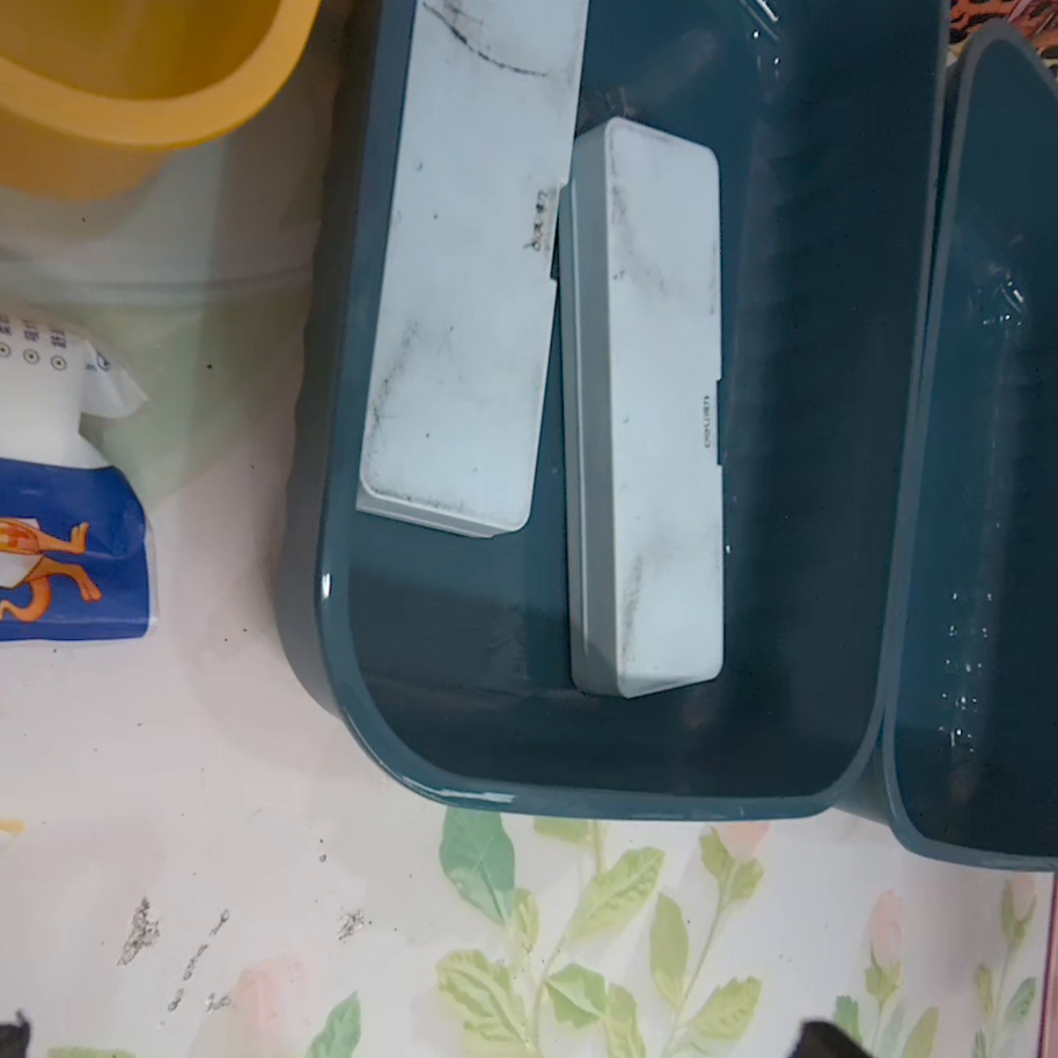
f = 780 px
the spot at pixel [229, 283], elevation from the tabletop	0 cm
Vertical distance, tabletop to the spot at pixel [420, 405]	3 cm
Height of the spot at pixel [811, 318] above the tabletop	3 cm
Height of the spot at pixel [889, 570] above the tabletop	7 cm
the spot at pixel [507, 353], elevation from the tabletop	3 cm
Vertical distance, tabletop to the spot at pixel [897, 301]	6 cm
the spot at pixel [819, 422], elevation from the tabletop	4 cm
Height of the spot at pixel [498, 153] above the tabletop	3 cm
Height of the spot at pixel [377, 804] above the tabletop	0 cm
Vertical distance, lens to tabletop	23 cm
